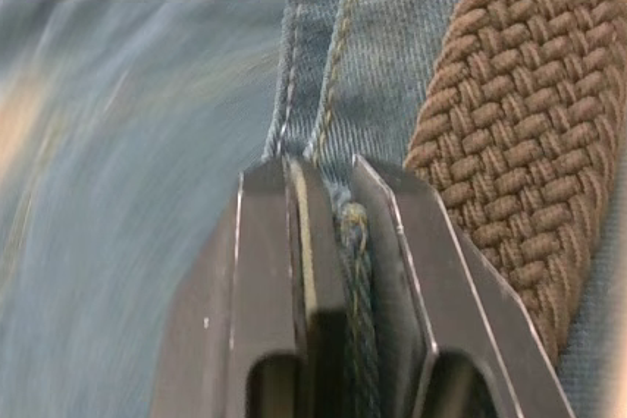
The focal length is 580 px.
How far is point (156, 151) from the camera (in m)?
0.135
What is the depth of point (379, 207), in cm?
7.1
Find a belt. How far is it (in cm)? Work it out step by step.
Pixel: (522, 107)
Opposite edges: (439, 53), (624, 101)
Size in the image = sqrt((624 - 439)**2 + (101 - 53)**2) = 191 px
Actual size ~ 3.0 cm
Depth = focal length * actual size / size in the image = 580 * 3.0 / 191 = 9.1 cm
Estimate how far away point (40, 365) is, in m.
0.127
